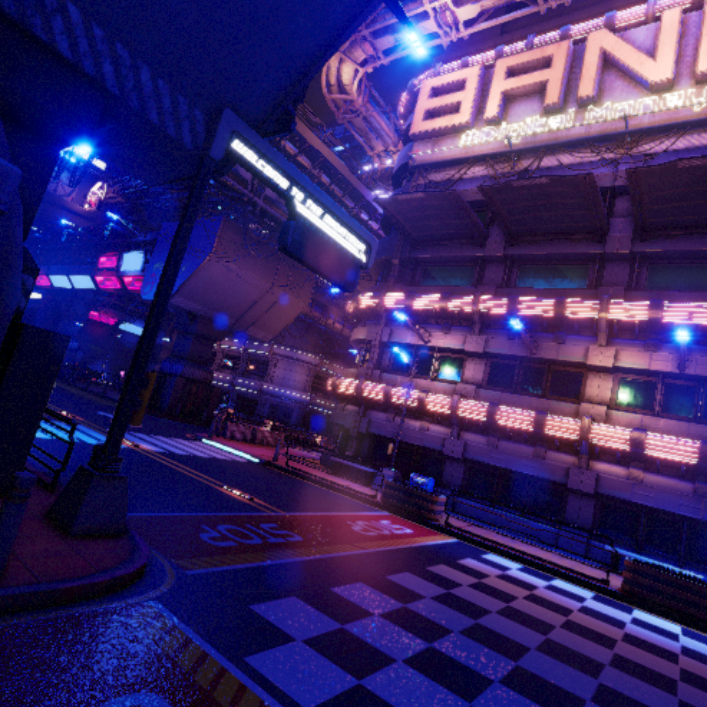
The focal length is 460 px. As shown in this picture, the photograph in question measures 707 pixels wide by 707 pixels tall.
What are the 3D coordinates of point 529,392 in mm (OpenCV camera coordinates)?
(7371, 1590, 19676)

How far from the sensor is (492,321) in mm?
20919

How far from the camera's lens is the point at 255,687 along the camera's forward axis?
14.8 ft

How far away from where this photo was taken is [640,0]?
22.5 meters

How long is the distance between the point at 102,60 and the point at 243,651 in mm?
9327

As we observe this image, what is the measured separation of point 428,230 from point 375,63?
1245 cm

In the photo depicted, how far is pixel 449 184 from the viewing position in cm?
2410

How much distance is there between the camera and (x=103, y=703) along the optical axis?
373 cm

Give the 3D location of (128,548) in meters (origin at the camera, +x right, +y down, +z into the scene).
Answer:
(-3.20, 2.75, 6.47)

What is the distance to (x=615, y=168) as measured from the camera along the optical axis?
19584 millimetres

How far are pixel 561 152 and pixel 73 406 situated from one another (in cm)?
2679

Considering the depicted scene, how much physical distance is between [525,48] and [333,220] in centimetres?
1948

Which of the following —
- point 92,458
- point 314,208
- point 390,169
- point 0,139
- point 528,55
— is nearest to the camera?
point 0,139

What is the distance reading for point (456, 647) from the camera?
6.72 meters

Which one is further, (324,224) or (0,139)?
(324,224)

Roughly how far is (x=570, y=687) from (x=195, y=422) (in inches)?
1119

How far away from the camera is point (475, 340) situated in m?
20.9

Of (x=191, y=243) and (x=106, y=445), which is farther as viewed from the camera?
(x=191, y=243)

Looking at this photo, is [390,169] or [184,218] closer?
[184,218]

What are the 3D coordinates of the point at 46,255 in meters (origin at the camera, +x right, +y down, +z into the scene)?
(-32.52, -10.36, 46.96)

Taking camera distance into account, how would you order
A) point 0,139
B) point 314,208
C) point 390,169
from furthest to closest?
point 390,169 → point 314,208 → point 0,139

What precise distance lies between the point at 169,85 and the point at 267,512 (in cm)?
978

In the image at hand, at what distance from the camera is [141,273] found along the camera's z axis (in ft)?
112
